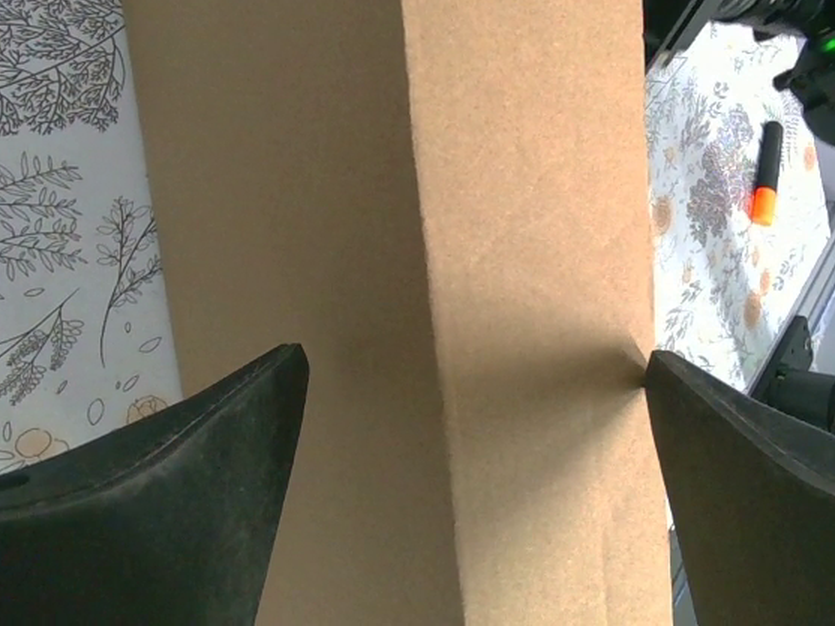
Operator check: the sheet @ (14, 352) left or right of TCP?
Left
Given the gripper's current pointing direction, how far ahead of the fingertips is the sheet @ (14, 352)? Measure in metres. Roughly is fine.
Around 0.04 metres
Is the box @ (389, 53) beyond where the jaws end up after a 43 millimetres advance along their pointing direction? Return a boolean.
False
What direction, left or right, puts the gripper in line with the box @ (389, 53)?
Left
